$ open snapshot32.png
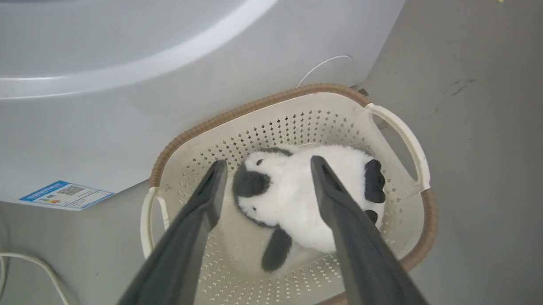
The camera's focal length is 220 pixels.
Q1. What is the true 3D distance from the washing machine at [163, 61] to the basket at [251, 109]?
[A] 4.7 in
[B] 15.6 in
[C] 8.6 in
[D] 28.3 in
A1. A

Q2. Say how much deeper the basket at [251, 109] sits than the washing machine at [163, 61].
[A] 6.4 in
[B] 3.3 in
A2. B

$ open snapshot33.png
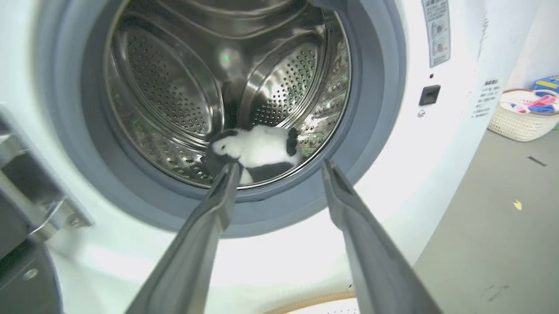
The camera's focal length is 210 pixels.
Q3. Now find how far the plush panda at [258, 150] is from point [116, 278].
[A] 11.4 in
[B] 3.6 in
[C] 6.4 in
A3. A

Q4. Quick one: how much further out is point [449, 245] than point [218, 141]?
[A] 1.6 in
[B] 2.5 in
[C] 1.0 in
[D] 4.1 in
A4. D

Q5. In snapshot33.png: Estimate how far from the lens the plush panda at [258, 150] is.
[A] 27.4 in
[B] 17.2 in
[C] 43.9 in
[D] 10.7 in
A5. B

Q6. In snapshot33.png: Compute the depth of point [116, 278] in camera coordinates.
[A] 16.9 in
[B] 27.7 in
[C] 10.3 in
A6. C

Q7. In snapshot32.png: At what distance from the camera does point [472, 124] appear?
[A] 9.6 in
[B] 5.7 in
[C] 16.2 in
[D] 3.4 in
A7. C

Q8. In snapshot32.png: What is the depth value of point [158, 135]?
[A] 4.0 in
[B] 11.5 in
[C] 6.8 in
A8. B

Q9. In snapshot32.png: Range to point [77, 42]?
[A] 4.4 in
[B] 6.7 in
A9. B

